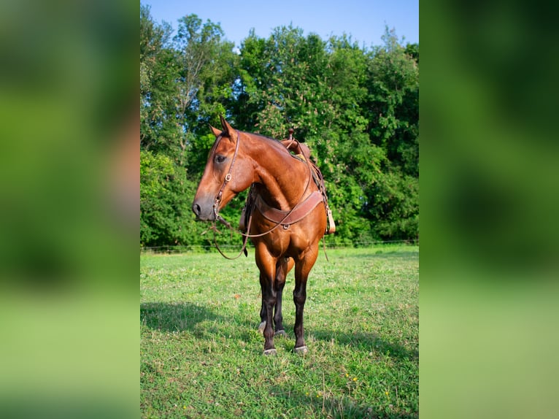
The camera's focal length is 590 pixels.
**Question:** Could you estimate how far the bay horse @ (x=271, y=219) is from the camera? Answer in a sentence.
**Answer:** It's roughly 4.41 m from the lens.

